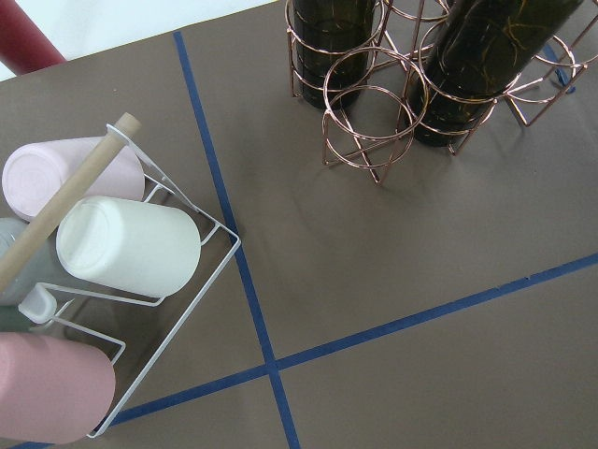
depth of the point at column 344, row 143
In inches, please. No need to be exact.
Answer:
About 19 in from the camera.
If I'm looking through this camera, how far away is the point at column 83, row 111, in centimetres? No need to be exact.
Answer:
I'd say 49 cm.
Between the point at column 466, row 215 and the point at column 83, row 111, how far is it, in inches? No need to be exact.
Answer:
Estimated: 17 in.
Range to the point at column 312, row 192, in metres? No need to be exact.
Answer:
Maybe 0.46 m.
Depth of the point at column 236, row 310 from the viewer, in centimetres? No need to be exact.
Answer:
It's 43 cm away.
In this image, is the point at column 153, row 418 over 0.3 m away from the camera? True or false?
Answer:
true
